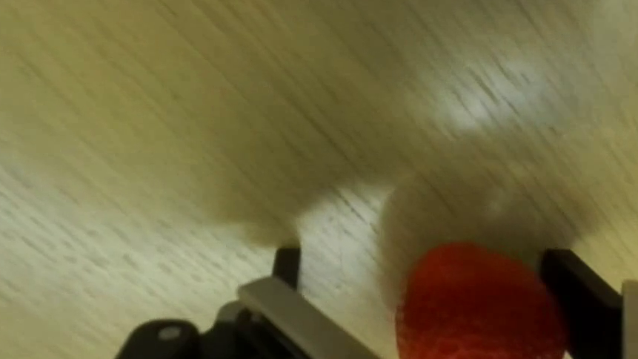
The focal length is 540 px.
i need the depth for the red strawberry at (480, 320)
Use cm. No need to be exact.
13 centimetres
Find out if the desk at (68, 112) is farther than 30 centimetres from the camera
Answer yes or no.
no
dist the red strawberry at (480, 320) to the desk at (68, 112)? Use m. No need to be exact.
0.12 metres
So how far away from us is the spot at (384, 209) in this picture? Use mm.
156 millimetres
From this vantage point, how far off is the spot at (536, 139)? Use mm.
149 millimetres
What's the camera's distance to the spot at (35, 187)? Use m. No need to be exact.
0.15 metres
